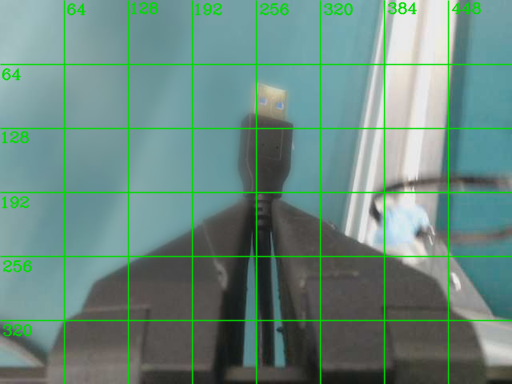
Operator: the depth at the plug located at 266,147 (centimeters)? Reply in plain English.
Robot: Looks like 16.4 cm.
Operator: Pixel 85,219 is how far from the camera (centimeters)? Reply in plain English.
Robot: 21.2 cm, roughly.
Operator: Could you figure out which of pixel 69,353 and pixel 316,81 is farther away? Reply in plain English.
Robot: Looks like pixel 316,81.
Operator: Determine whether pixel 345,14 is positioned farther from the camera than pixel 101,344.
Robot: Yes.
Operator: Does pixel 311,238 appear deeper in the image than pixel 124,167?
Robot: No.
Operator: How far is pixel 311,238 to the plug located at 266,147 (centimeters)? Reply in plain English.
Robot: Best guess: 6.2 cm.
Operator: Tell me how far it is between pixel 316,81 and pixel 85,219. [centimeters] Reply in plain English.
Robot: Estimated: 12.4 cm.
